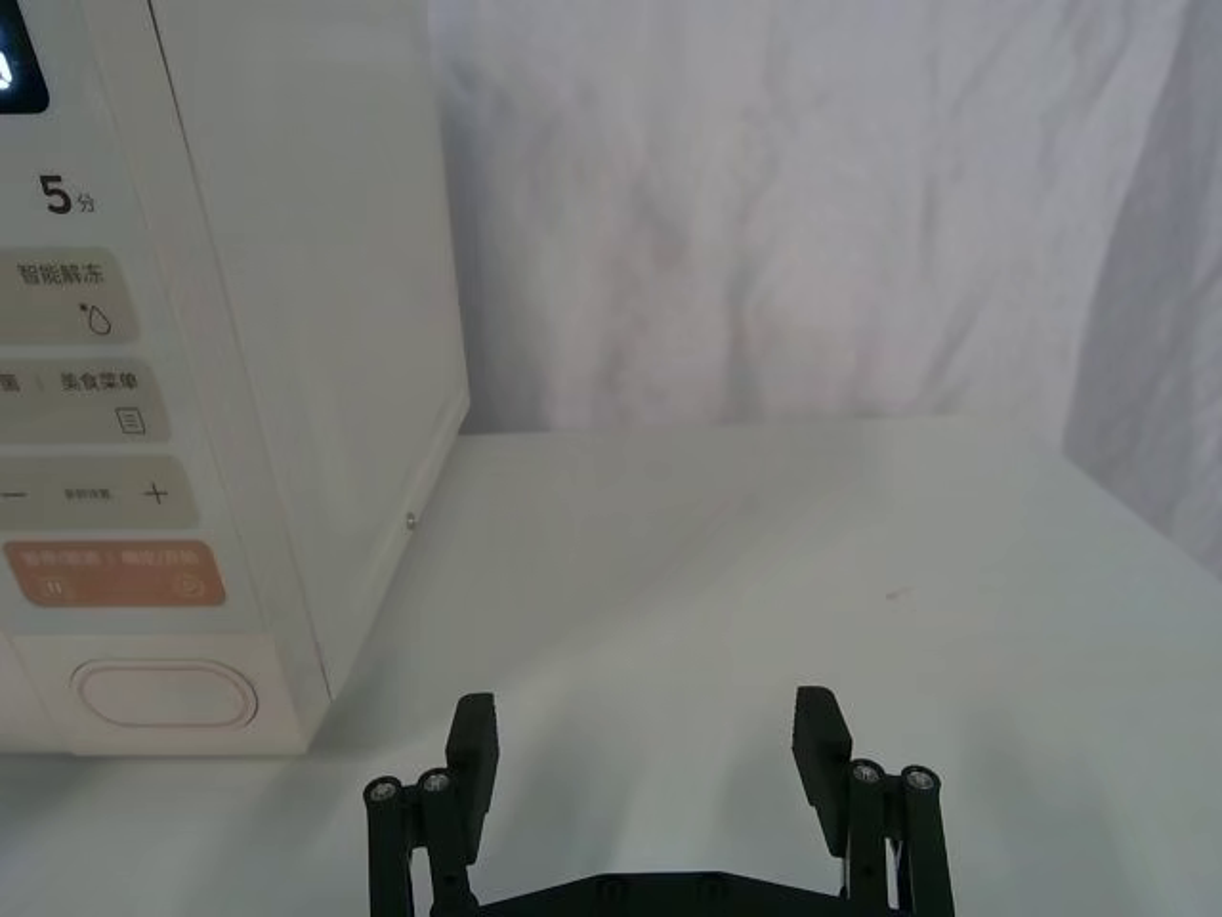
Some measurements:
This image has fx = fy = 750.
In the real world, the longest dimension of the button is about 2.2 in.
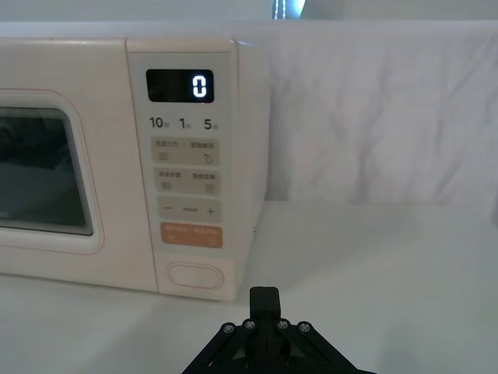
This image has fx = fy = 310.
In the real world, the longest dimension of the orange key is about 2.3 in.
